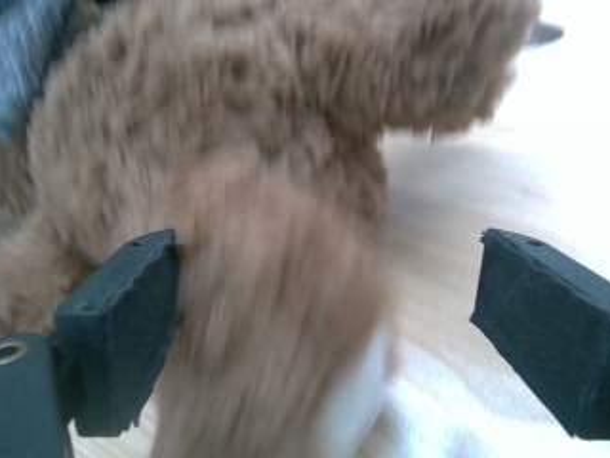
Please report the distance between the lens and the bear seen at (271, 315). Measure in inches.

3.2

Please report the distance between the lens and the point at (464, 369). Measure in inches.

5.8

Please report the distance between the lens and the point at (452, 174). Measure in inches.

8.8

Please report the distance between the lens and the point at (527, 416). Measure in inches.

5.2

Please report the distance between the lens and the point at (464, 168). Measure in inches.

8.8

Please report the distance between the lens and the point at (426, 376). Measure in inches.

5.8

